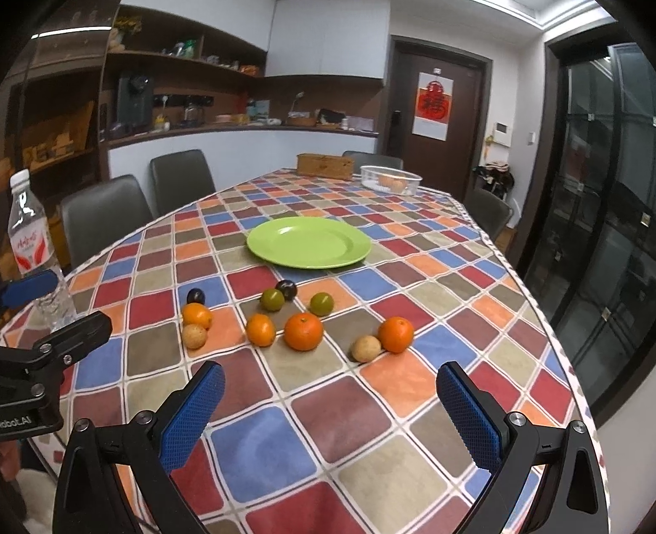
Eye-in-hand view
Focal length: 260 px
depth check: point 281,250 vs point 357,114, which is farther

Point 357,114 is the farther one.

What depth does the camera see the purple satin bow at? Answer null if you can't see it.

null

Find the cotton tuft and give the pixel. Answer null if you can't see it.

null

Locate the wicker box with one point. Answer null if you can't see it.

325,165

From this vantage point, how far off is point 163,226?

Its depth is about 53.8 cm.

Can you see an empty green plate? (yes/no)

Yes

